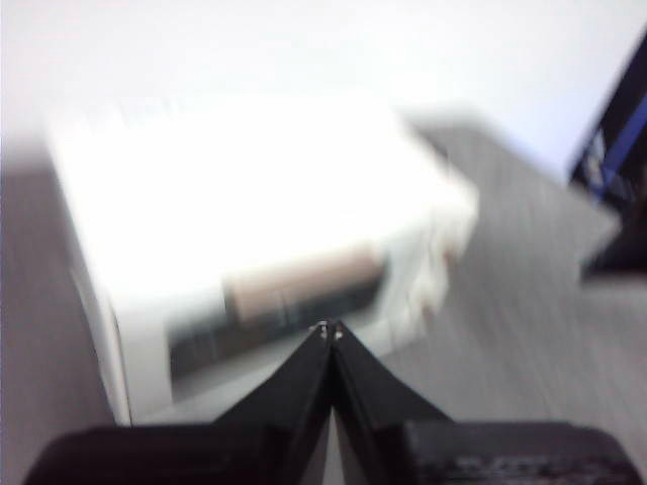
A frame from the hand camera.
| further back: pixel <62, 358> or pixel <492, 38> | pixel <492, 38> |
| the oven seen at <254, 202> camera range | 40cm |
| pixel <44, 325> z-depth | 50cm |
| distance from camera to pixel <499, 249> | 79cm |
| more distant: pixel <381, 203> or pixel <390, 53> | pixel <390, 53> |
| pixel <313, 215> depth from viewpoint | 40cm |
